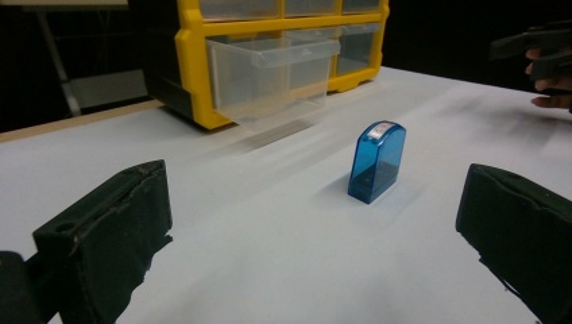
> Which is closest to the camera between the blue holder and the box @ x=270, y=72? Reply in plain English.
Of the two, the blue holder and the box @ x=270, y=72, the one nearest the camera is the blue holder.
> Any idea how wide the box @ x=270, y=72 is? Reply in plain English.
In reality, the box @ x=270, y=72 is 13.0 centimetres wide.
